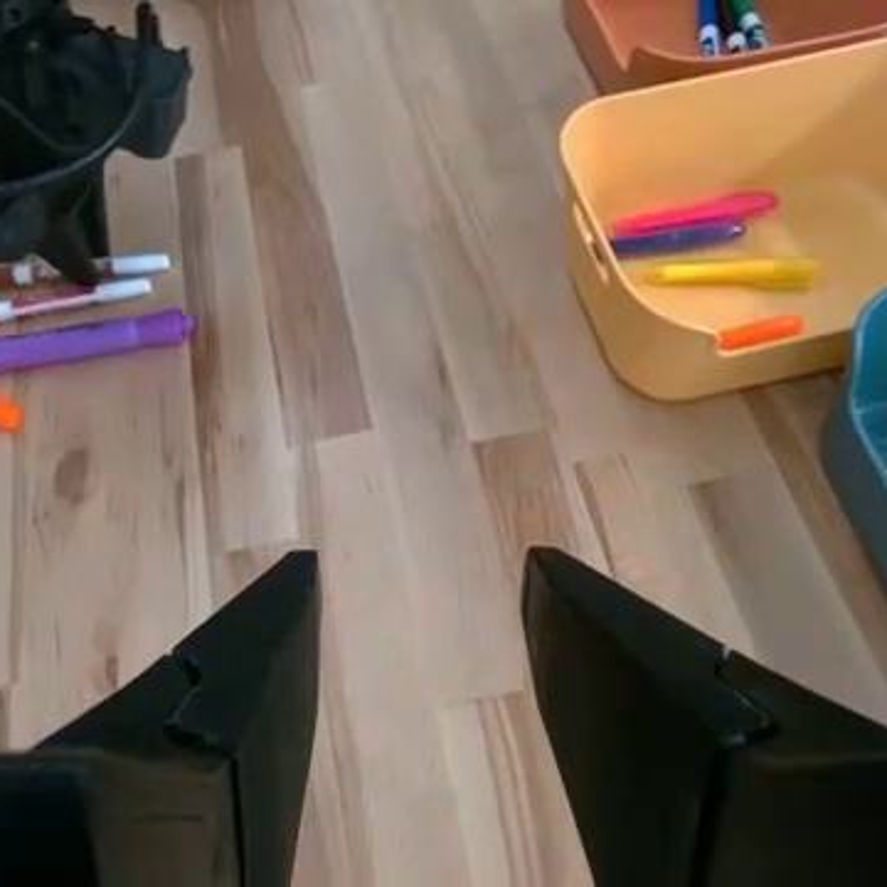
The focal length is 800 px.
Q: in the gripper's own frame, how should the end effector translate to align with the yellow bin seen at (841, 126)? A rough figure will do. Write numbers in words.
right: two hundred forty-five millimetres and up: sixty-five millimetres

Which way must you shift to be aligned with the purple marker seen at (112, 336): left or right?
left

Where along the depth axis is the purple marker seen at (112, 336), counting from the camera? A rough figure will do. Write numbers in words.
four hundred twenty-eight millimetres

